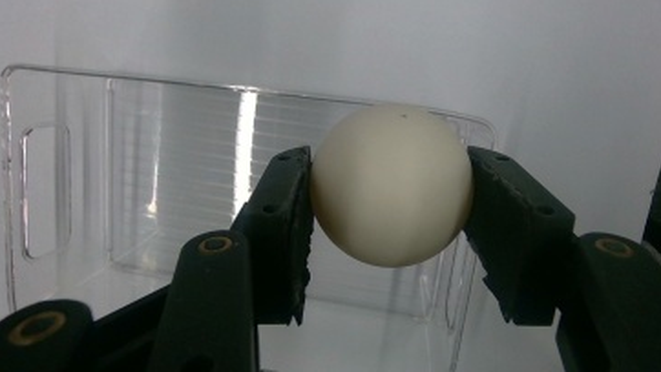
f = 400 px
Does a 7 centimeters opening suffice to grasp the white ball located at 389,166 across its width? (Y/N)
Y

